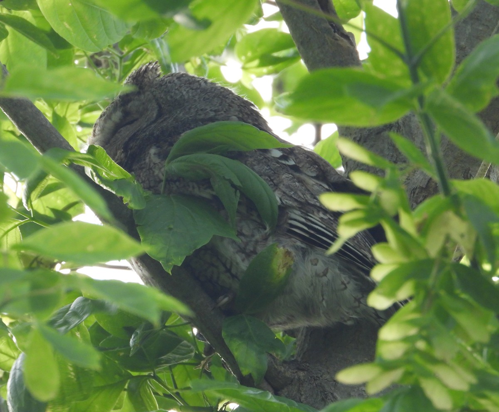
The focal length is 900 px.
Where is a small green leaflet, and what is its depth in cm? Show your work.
Position in the image: (250, 344)
Edges: (234, 316), (266, 370)
Size in the image = sqrt((266 - 234)^2 + (370 - 316)^2) = 63 px
Real size ≈ 3.5 cm
Depth = focal length * real size / size in the image = 900 * 3.5 / 63 = 50.0 cm
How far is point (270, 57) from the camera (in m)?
0.71
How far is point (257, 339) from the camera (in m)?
0.51
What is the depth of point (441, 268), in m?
0.33
